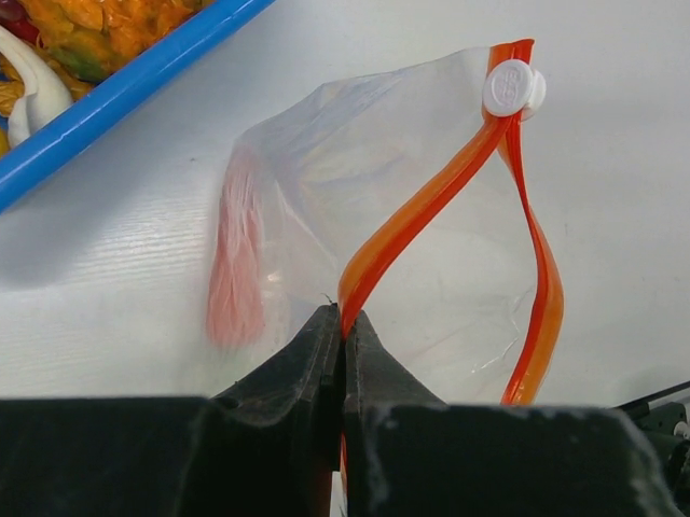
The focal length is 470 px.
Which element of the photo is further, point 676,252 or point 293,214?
point 676,252

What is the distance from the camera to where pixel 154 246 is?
0.357 metres

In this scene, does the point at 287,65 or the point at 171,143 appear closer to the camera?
the point at 171,143

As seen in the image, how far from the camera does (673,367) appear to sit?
56.3 cm

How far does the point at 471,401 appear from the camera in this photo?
0.450m

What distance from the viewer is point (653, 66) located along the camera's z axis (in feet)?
1.933

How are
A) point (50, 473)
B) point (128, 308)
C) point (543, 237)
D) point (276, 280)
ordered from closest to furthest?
point (50, 473) → point (128, 308) → point (276, 280) → point (543, 237)

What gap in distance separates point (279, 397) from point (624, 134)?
2.044ft

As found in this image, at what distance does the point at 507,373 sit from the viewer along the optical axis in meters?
0.468

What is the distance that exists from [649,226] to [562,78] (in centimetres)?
21.5

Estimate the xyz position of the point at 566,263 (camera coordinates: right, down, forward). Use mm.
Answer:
(245, 5, 508)

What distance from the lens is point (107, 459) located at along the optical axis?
0.032m

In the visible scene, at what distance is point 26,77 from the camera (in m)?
0.289

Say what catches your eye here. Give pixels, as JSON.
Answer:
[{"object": "white slider", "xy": [513, 88]}]

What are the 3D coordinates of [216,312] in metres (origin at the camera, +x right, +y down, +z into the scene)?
(-0.101, 0.043, 0.370)

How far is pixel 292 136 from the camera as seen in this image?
1.335 ft

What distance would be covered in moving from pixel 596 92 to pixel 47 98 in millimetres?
555

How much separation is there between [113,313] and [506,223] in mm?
370
